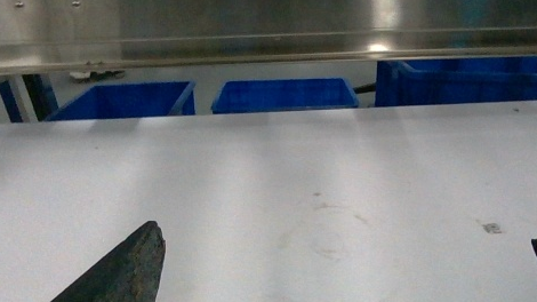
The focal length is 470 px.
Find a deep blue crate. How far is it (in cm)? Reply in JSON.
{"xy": [138, 106], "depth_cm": 148.0}
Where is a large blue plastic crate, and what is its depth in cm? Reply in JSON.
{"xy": [453, 82], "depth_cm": 88.6}
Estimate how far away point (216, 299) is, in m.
0.339
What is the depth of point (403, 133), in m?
0.554
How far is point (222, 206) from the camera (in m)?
0.433
